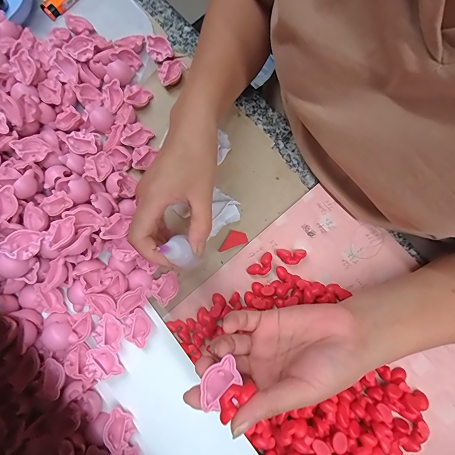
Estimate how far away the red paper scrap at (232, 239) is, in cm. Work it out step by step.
Opposite edges: (219, 249), (248, 239)
Actual size ≈ 3.5 cm
Apparent size = sqrt((248 - 219)^2 + (249 - 239)^2) = 31 px
Focal length ≈ 300 px
Depth = focal length * actual size / apparent size = 300 * 3.5 / 31 = 33.9 cm
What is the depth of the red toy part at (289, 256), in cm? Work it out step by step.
Opposite edges: (276, 253), (306, 254)
Actual size ≈ 3.3 cm
Apparent size = sqrt((306 - 276)^2 + (254 - 253)^2) = 30 px
Depth = focal length * actual size / apparent size = 300 * 3.3 / 30 = 33.0 cm
